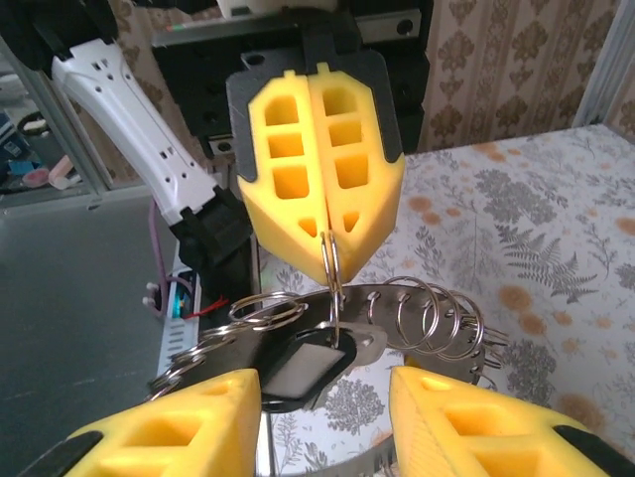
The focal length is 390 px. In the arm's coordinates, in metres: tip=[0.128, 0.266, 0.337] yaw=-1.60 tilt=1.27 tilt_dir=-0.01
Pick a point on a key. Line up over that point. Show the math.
Key: at (296, 370)
Spot straight below the gripper: below the picture
Gap right in the picture ≈ -0.009 m
Gap up in the picture ≈ 0.016 m
Picture right, in the arm's axes = (cos(yaw), sin(yaw)) = (cos(-1.60), sin(-1.60)) = (-0.029, -1.000)
Picture up, in the arm's axes = (-sin(yaw), cos(yaw)) = (1.000, -0.029)
Move = gap right * picture right + gap up * picture up = -0.009 * (-0.029, -1.000) + 0.016 * (1.000, -0.029) = (0.016, 0.009) m
Target = tip + move = (0.128, 0.266) + (0.016, 0.009) = (0.144, 0.275) m
Length of the move = sqrt(0.016^2 + 0.009^2) = 0.018 m
Lined up before moving (within 0.02 m)? 0.018 < 0.02, so yes
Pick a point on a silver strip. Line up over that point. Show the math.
Silver strip: at (382, 27)
Spot straight below the gripper: below the picture
Gap right in the picture ≈ 0.028 m
Gap up in the picture ≈ 0.113 m
Picture right, in the arm's axes = (cos(yaw), sin(yaw)) = (cos(-1.60), sin(-1.60)) = (-0.029, -1.000)
Picture up, in the arm's axes = (-sin(yaw), cos(yaw)) = (1.000, -0.029)
Move = gap right * picture right + gap up * picture up = 0.028 * (-0.029, -1.000) + 0.113 * (1.000, -0.029) = (0.112, -0.031) m
Target = tip + move = (0.128, 0.266) + (0.112, -0.031) = (0.240, 0.235) m
Length of the move = sqrt(0.112^2 + (-0.031)^2) = 0.116 m
Lined up before moving (within 0.02 m)? 0.116 >= 0.02, so no
